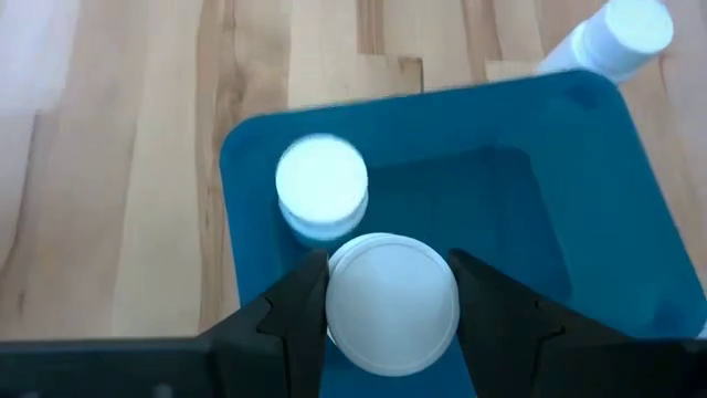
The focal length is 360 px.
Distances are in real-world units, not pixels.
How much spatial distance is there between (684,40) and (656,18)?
0.134 meters

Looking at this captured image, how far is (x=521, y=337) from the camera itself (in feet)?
0.215

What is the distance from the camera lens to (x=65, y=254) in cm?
19.0

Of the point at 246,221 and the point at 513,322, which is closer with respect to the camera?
the point at 513,322

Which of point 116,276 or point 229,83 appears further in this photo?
point 229,83

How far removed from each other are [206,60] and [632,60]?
0.238m

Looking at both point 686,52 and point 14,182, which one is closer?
point 14,182

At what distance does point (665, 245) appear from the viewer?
159 mm

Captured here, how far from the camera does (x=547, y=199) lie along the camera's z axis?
22.3 cm

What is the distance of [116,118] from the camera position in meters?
0.210

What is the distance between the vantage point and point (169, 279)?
0.632ft

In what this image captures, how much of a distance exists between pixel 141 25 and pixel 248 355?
9.99 inches

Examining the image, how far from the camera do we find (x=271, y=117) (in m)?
0.149

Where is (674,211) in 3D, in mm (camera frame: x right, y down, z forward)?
(207, 6, 231)

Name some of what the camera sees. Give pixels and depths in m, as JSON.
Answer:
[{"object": "white pill bottle", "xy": [393, 301], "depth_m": 0.090}]

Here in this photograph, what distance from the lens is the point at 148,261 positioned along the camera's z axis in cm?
19.4

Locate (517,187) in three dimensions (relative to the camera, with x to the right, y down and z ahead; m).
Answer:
(0.101, -0.010, 0.223)
